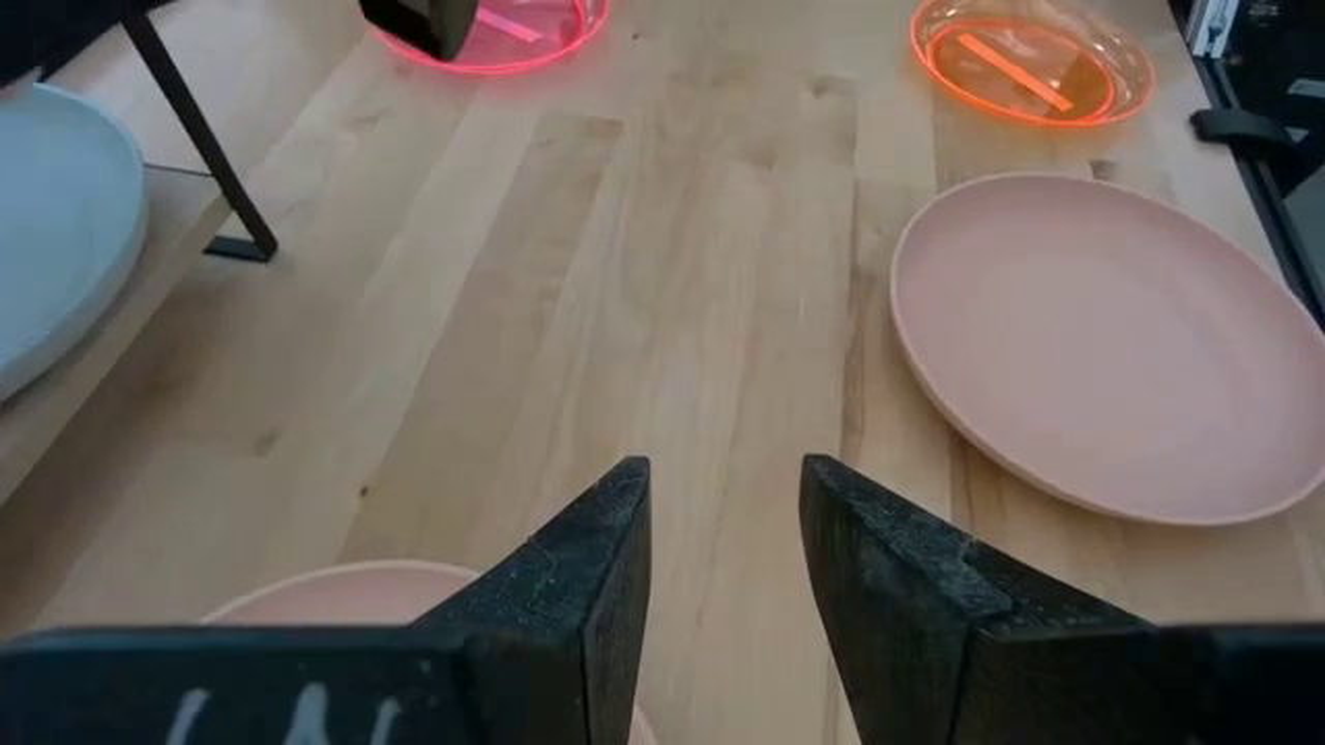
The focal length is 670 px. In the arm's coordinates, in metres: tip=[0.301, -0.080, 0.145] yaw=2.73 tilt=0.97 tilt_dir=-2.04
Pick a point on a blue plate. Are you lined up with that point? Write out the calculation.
Blue plate: at (52, 224)
Going straight down, the gripper lands at: (663, 683)
Offset right in the picture ≈ -0.235 m
Offset up in the picture ≈ 0.143 m
Picture right, in the arm's axes = (cos(yaw), sin(yaw)) = (cos(2.73), sin(2.73)) = (-0.916, 0.400)
Picture up, in the arm's axes = (-sin(yaw), cos(yaw)) = (-0.400, -0.916)
Move = offset right × picture right + offset up × picture up = -0.235 × (-0.916, 0.400) + 0.143 × (-0.400, -0.916) = (0.158, -0.225) m
Target = tip + move = (0.301, -0.080) + (0.158, -0.225) = (0.459, -0.305) m
Distance to move = √(0.158² + (-0.225)²) = 0.275 m
Lined up (within 0.02 m)? 0.275 ≥ 0.02, so no
